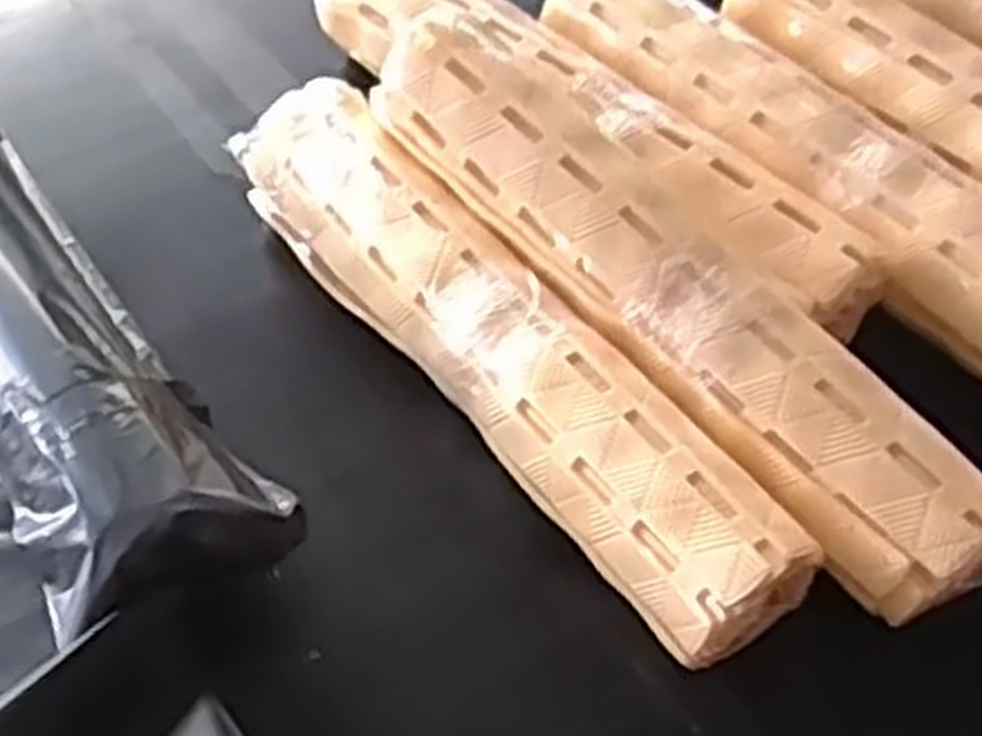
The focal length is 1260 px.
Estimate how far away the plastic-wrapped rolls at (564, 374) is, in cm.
67.3
